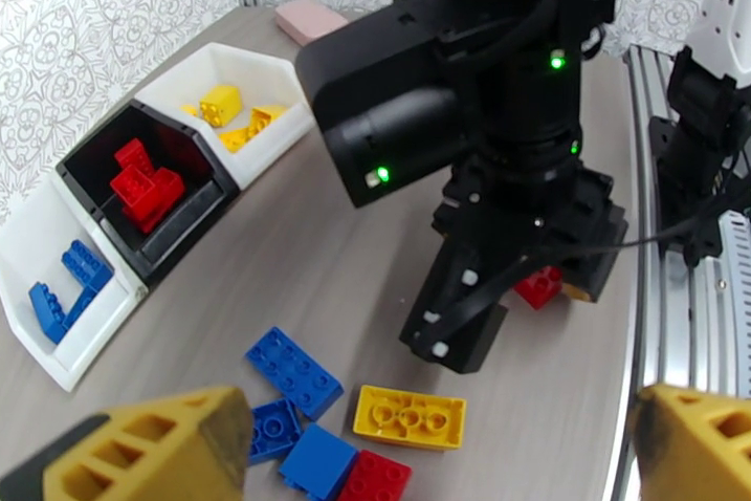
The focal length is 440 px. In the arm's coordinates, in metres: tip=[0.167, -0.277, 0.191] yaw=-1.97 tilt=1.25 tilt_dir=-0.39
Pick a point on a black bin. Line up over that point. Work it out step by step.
Black bin: pixel (188, 227)
Going straight down, the gripper lands at: (435, 495)
Offset right in the picture: about -0.201 m
Offset up in the picture: about 0.178 m
Picture right, in the arm's axes = (cos(yaw), sin(yaw)) = (cos(-1.97), sin(-1.97)) = (-0.389, -0.921)
Picture up, in the arm's axes = (-sin(yaw), cos(yaw)) = (0.921, -0.389)
Move = offset right * picture right + offset up * picture up = -0.201 * (-0.389, -0.921) + 0.178 * (0.921, -0.389) = (0.242, 0.116) m
Goal = tip + move = (0.167, -0.277) + (0.242, 0.116) = (0.409, -0.161) m
Length of the move = sqrt(0.242^2 + 0.116^2) = 0.268 m
Already lined up (within 0.02 m)? 0.268 >= 0.02, so no
